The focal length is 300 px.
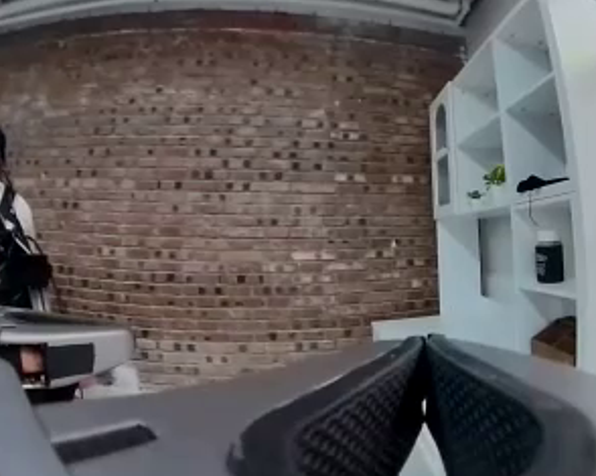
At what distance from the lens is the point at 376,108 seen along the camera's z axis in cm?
157.0

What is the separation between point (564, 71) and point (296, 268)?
4.620 feet

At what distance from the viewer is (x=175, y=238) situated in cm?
165.8

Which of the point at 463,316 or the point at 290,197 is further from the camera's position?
the point at 290,197

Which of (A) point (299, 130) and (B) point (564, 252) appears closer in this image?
(B) point (564, 252)

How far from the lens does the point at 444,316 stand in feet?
4.542

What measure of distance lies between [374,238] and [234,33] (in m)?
1.414

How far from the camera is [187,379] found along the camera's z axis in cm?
166.1

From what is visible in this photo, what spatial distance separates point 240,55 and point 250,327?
1.434m

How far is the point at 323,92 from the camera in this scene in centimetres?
159.4

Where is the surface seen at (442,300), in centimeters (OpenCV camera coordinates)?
(69.0, 33.6, 141.0)

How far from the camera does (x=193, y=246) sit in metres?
1.651

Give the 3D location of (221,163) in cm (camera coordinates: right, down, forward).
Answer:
(-40.0, -37.1, 163.7)

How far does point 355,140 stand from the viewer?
158.0cm

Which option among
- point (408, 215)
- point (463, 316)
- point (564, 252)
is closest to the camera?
point (564, 252)

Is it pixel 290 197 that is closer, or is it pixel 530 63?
pixel 530 63

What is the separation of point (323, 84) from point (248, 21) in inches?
24.23

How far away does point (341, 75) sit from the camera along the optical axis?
158.4 centimetres

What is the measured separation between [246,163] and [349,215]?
1.954 ft

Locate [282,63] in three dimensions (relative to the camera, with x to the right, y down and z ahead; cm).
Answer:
(-14.1, -94.9, 161.1)

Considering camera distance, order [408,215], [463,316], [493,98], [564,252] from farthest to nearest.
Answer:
[408,215] → [463,316] → [493,98] → [564,252]

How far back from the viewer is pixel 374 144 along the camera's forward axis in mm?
1571

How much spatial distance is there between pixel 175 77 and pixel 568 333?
2.104m
